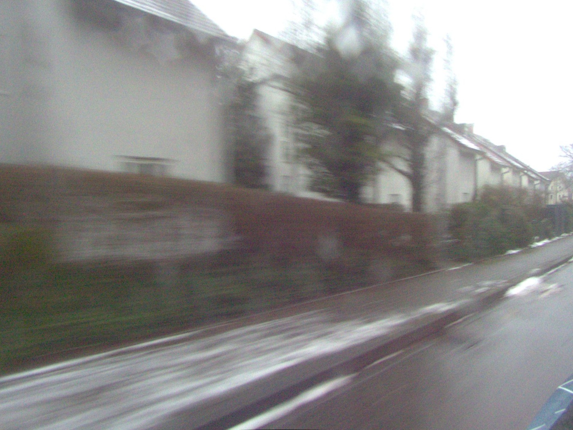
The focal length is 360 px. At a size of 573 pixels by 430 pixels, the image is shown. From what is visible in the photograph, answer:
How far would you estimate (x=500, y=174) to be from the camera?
26152 mm

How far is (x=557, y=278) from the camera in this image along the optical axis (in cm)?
823

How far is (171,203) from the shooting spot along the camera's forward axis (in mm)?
3941

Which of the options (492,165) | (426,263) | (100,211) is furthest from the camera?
(492,165)

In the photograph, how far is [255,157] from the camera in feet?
50.2

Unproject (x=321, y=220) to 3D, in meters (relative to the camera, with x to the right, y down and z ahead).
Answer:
(0.57, 0.08, 5.74)

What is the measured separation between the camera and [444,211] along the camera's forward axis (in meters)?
9.59

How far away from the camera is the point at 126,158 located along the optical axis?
6.82 metres

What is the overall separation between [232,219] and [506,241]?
10727 millimetres

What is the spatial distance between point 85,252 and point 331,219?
147 inches

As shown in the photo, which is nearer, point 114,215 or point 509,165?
point 114,215

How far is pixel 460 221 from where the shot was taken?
32.0ft

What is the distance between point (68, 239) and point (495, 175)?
27794 mm

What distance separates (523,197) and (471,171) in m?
3.06

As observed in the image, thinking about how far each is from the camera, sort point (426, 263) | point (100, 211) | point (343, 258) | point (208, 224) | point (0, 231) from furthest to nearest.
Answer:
point (426, 263)
point (343, 258)
point (208, 224)
point (100, 211)
point (0, 231)

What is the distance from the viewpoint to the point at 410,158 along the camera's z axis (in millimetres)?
11543

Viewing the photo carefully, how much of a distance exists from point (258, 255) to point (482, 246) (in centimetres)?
797

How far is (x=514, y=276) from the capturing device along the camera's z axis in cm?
762

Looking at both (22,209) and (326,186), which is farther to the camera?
(326,186)

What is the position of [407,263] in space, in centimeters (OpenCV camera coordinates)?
(244, 94, 718)

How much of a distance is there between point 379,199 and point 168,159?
29.5 ft

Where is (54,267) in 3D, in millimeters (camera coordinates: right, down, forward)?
(-2218, 488, 3399)
